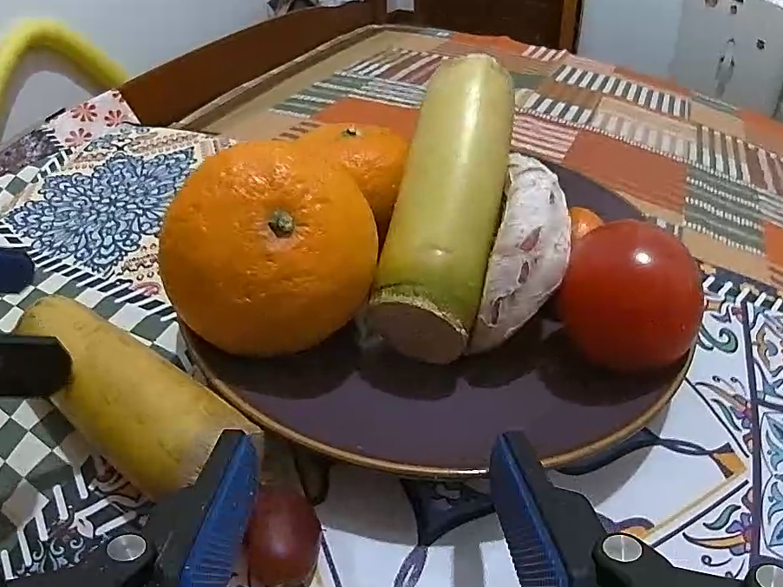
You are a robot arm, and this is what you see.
[INFO] the red tomato @ x=633, y=285 distance to camera (cm): 14.4
[INFO] the long yellow fruit @ x=430, y=274 - width (cm): 3.3
[INFO] range the long yellow fruit @ x=430, y=274 to the red tomato @ x=633, y=285 (cm): 6.1
[INFO] the plate @ x=349, y=399 depth from viewpoint (cm): 16.5
[INFO] depth at the long yellow fruit @ x=430, y=274 (cm): 15.6
